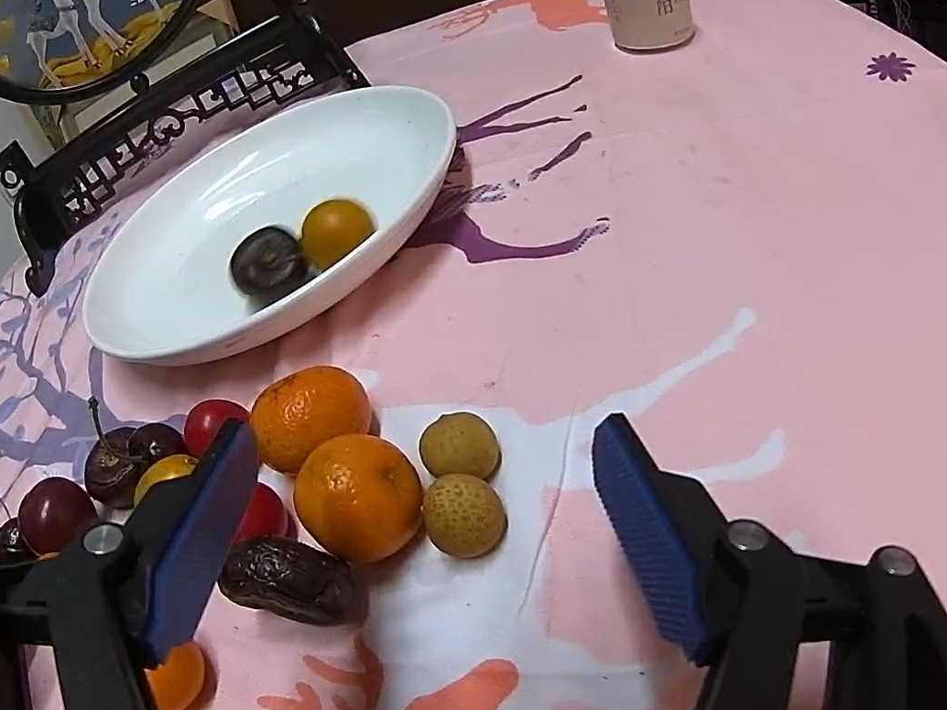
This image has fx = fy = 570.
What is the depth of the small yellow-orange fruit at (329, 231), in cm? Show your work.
Actual size: about 3.8 cm
Edge pixels: (303, 252), (363, 206)
Apparent size = sqrt((363 - 303)^2 + (252 - 206)^2) = 76 px
Distance from the camera = focal length * actual size / apparent size = 570 * 3.8 / 76 = 28.5 cm
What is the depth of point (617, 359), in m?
0.19
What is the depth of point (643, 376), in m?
0.18
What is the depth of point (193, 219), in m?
0.40
